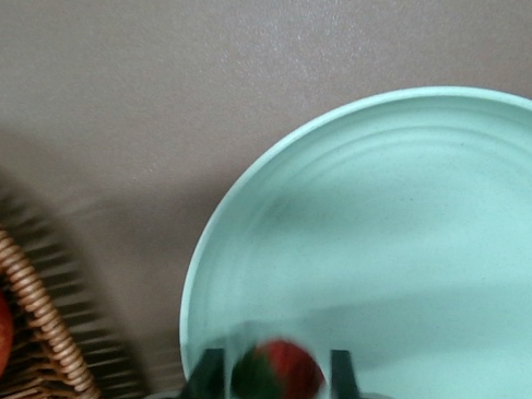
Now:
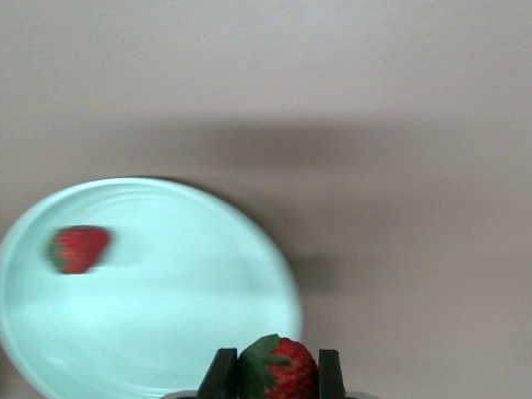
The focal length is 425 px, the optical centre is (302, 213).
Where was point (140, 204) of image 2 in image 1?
[385, 156]
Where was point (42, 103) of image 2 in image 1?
[221, 19]
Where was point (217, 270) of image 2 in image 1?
[513, 247]
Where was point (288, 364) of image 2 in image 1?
moved
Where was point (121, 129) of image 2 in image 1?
[346, 37]
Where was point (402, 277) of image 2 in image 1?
out of view
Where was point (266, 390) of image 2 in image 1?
moved
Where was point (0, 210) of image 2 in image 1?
[164, 208]
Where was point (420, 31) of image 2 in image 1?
out of view
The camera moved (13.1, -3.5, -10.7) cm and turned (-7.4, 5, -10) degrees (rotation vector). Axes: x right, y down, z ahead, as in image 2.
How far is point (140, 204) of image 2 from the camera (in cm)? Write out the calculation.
Match in image 1: (385, 156)
Lens distortion: small
Without the rotation = (385, 156) rotated by (7.4, -5, 10) degrees = (362, 113)
Disparity in x = 362 - 140 = 222 px
Pixels from centre = 362 - 302 = 60 px
Depth = (focal length * move right - pixels from centre * move ahead) / disparity = (425 * 13.1 - 60 * (-10.7)) / 222 = (5567.5 - (-642)) / 222 = 6209.5 / 222 = 28.0 cm
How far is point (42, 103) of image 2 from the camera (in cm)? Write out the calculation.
Match in image 1: (221, 19)
Lens distortion: small
Without the rotation = (221, 19) rotated by (7.4, -5, 10) degrees = (218, -72)
Disparity in x = 218 - 42 = 176 px
Pixels from centre = 218 - 302 = -84 px
Depth = (focal length * move right - pixels from centre * move ahead) / disparity = (425 * 13.1 - (-84) * (-10.7)) / 176 = (5567.5 - 898.8) / 176 = 4668.7 / 176 = 26.5 cm
